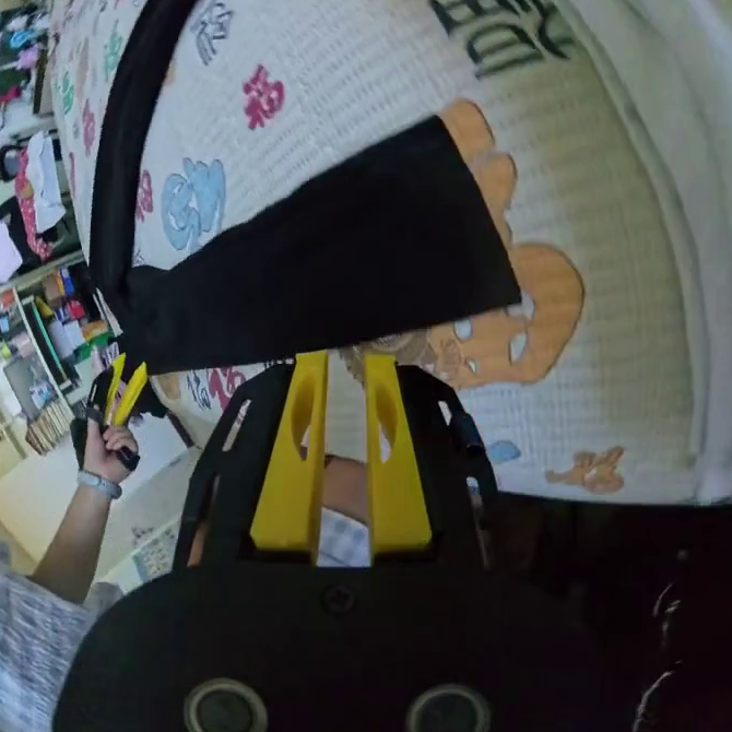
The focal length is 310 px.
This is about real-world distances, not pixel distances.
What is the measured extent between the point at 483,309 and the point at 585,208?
0.090 metres

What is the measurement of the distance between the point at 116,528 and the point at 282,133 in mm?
3675

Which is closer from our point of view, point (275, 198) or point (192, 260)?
point (275, 198)

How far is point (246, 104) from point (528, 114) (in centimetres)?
23.2

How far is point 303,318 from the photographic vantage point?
0.907 feet

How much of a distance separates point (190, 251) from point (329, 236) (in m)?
0.252

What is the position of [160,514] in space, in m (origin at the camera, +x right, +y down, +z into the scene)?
(-1.951, 1.425, 2.337)

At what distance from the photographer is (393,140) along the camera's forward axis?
16.3 cm

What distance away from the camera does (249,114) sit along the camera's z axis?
20.7 centimetres

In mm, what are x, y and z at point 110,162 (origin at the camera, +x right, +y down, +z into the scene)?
(-449, -365, 357)

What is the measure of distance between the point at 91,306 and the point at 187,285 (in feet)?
10.575

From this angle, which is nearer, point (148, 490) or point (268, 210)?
point (268, 210)

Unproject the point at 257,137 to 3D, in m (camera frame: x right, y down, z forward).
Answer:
(-0.093, -0.201, 0.216)

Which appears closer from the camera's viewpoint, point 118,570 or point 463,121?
point 463,121

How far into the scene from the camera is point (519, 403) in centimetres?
21.4

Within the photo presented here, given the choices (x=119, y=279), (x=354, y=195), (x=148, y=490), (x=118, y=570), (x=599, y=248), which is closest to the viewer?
(x=599, y=248)

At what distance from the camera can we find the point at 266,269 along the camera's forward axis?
0.881 feet

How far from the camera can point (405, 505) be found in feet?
0.222

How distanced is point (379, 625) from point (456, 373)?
8.08 inches

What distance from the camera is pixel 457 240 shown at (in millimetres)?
179

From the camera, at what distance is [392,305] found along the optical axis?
0.738ft

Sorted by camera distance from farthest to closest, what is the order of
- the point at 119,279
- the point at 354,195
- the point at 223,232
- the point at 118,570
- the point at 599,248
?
1. the point at 118,570
2. the point at 119,279
3. the point at 223,232
4. the point at 354,195
5. the point at 599,248

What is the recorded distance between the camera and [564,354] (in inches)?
7.04
